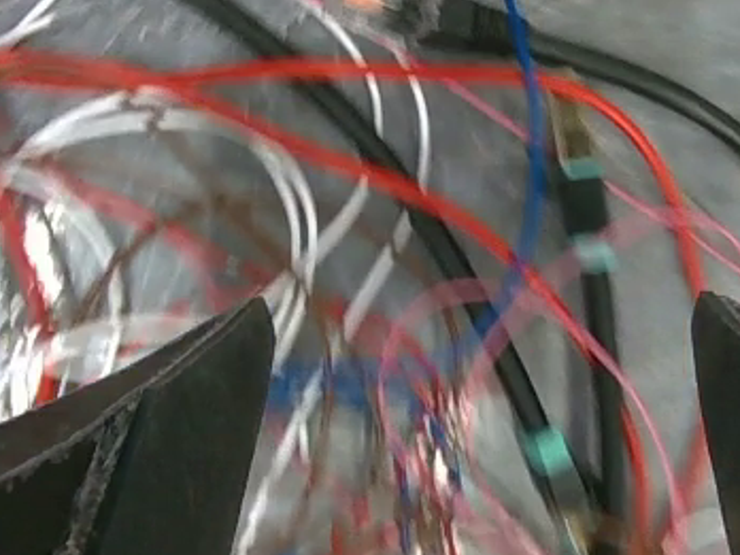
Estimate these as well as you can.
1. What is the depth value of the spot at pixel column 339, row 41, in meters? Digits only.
0.182
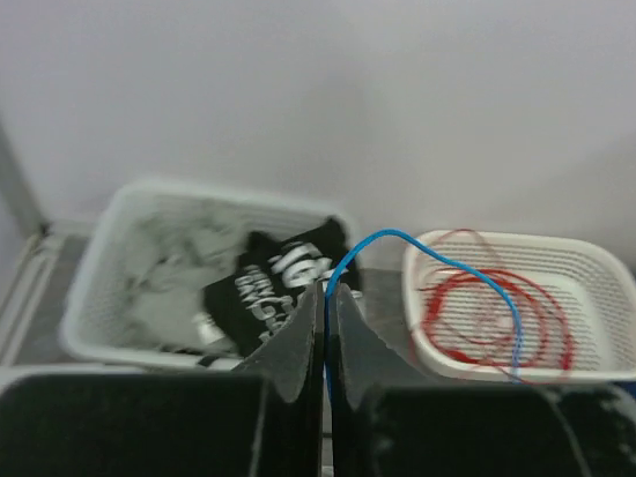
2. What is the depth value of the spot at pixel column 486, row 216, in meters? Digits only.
0.695
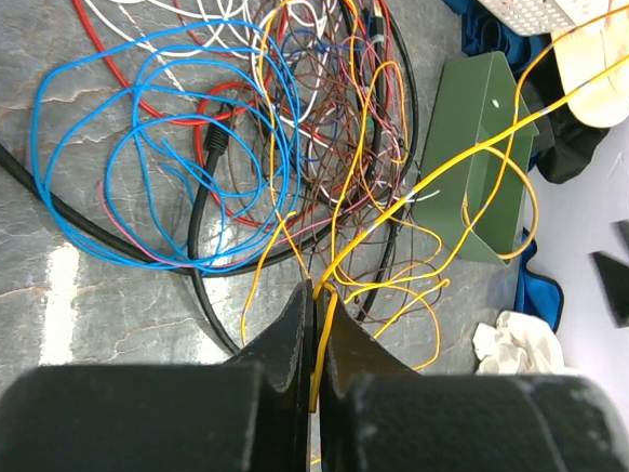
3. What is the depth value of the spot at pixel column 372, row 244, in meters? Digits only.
0.409
